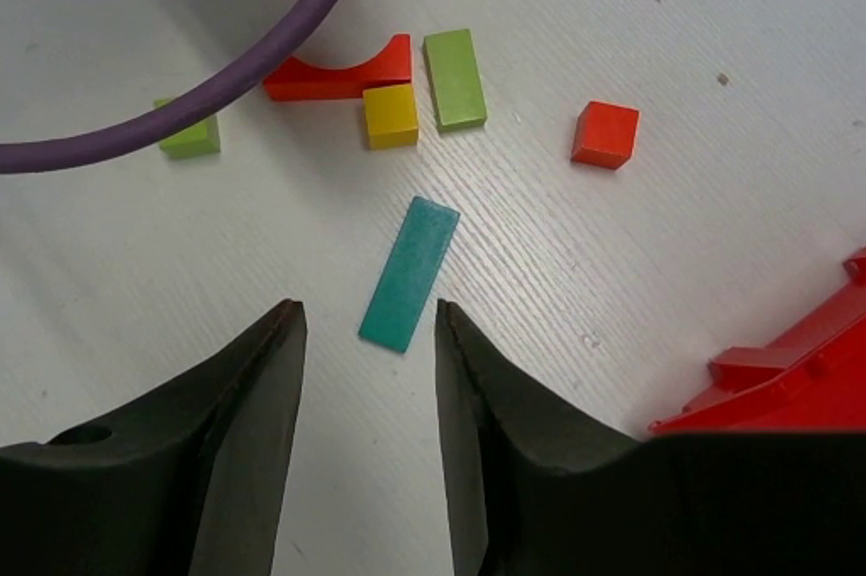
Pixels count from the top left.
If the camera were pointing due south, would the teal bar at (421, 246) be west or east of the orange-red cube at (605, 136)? east
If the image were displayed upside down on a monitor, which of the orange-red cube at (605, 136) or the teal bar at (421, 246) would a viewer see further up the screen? the teal bar
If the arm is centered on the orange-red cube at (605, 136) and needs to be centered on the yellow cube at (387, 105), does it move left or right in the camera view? left
